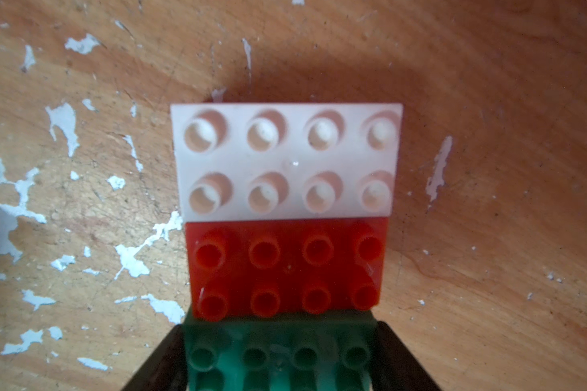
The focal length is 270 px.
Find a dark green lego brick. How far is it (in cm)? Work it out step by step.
Position in the image: (293, 357)
Opposite edges: (187, 361), (369, 360)
Apparent size = sqrt((369 - 187)^2 + (361 - 360)^2) = 182 px
Actual size: about 5.7 cm
Depth = focal length * actual size / apparent size = 270 * 5.7 / 182 = 8.5 cm
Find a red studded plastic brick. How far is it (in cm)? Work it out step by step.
Position in the image: (266, 269)
Opposite edges: (189, 272), (382, 267)
Apparent size = sqrt((382 - 189)^2 + (272 - 267)^2) = 193 px
Actual size: about 6.0 cm
Depth = focal length * actual size / apparent size = 270 * 6.0 / 193 = 8.4 cm
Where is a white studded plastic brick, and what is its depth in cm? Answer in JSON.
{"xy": [271, 162], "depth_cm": 7.6}
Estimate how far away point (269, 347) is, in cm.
8.7
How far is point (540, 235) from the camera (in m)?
0.14
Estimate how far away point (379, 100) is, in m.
0.12
